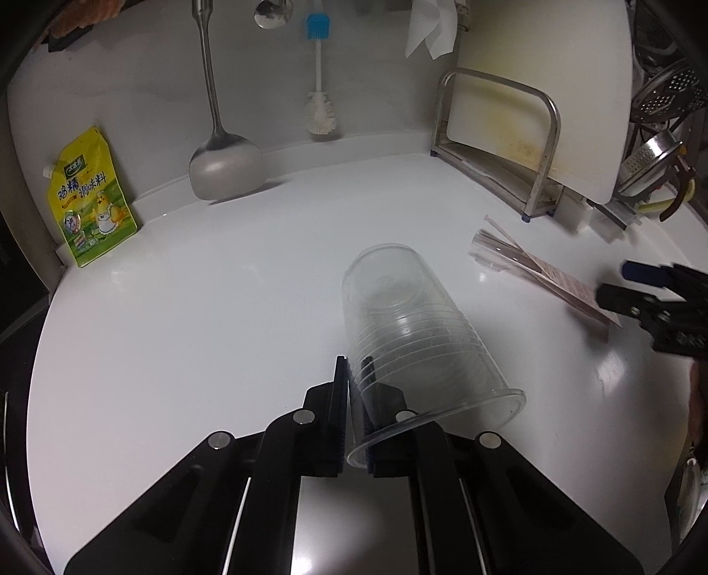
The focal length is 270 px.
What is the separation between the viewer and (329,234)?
0.855 ft

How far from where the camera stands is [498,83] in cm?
23.0

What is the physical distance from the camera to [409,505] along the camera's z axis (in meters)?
0.112

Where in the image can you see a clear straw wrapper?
[491, 250]

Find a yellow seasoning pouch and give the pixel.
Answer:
(90,199)

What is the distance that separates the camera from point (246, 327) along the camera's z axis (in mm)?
189

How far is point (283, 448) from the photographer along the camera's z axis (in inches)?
2.54

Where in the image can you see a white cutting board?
(553, 88)

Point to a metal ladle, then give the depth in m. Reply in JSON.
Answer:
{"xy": [221, 163], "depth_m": 0.248}

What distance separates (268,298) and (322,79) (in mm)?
296

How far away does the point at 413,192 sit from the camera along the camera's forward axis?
1.050 ft

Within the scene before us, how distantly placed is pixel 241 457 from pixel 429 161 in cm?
45.1

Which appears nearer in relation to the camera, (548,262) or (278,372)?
(278,372)

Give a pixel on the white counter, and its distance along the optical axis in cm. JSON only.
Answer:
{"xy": [199, 309], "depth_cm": 20.0}

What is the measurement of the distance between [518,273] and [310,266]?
196 mm

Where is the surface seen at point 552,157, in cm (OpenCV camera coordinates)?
(22.5, -15.8, 21.7)

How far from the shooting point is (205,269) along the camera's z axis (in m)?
0.231

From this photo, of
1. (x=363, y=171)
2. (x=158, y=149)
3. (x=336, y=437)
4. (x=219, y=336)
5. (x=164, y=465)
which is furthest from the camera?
(x=363, y=171)

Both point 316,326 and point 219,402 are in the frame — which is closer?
point 219,402

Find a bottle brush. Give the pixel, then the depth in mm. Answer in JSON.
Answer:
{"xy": [318, 106], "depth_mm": 293}

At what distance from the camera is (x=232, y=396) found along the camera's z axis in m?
0.154

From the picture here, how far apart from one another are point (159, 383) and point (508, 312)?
27.8 centimetres

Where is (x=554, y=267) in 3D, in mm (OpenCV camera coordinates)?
(212, -30, 228)
